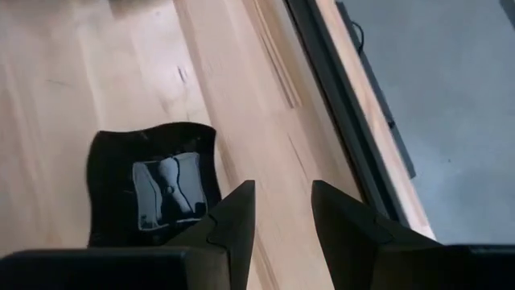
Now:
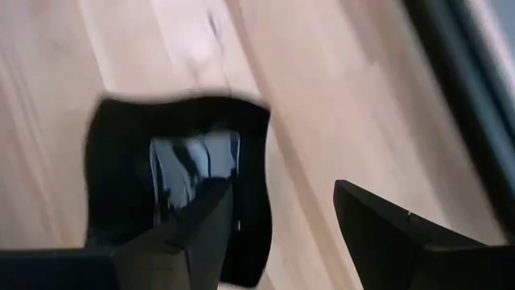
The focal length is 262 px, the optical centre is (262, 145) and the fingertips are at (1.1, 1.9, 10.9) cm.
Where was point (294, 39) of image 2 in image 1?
[238, 88]
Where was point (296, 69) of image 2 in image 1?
[238, 109]
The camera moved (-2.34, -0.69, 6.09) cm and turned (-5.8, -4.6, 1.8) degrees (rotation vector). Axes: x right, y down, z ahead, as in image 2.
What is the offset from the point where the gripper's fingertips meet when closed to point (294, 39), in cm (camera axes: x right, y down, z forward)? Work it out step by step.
Same point in image 1: (238, 88)
Lens distortion: small
Without the rotation = (238, 88) rotated by (5.8, 4.6, -1.8) degrees = (257, 60)
Shift in x = 257 − 294 = -37 px
Pixels from centre = 257 − 262 = -5 px
Depth = (focal length × move right − pixels from centre × move ahead) ÷ shift = (262 × (-2.34) − (-5) × 6.09) ÷ (-37) = (-613.08 − (-30.45)) ÷ (-37) = -582.63 ÷ (-37) = 15.7 cm
Right of the camera = (x − centre x) × depth ÷ focal length = (294 − 262) × 15.7 ÷ 262 = 1.9 cm
Down from the camera = (y − centre y) × depth ÷ focal length = (39 − 145) × 15.7 ÷ 262 = -6.4 cm
From the fingertips = (right, down, depth) − fingertips = (1.9, -6.4, 15.7) − (1.1, 1.9, 10.9) = (0.8, -8.3, 4.8) cm
If I closed now, would that point be between the fingertips? no
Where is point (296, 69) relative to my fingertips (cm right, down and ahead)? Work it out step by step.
Same point in image 1: (238, 109)
Lens distortion: small
Without the rotation = (238, 109) rotated by (5.8, 4.6, -1.8) degrees = (257, 82)
Shift in x = 257 − 296 = -39 px
Pixels from centre = 257 − 262 = -5 px
Depth = (focal length × move right − pixels from centre × move ahead) ÷ shift = (262 × (-2.34) − (-5) × 6.09) ÷ (-39) = (-613.08 − (-30.45)) ÷ (-39) = -582.63 ÷ (-39) = 14.9 cm
Right of the camera = (x − centre x) × depth ÷ focal length = (296 − 262) × 14.9 ÷ 262 = 1.9 cm
Down from the camera = (y − centre y) × depth ÷ focal length = (69 − 145) × 14.9 ÷ 262 = -4.3 cm
From the fingertips = (right, down, depth) − fingertips = (1.9, -4.3, 14.9) − (1.1, 1.9, 10.9) = (0.8, -6.2, 4.0) cm
If I closed now, would that point be between the fingertips? no
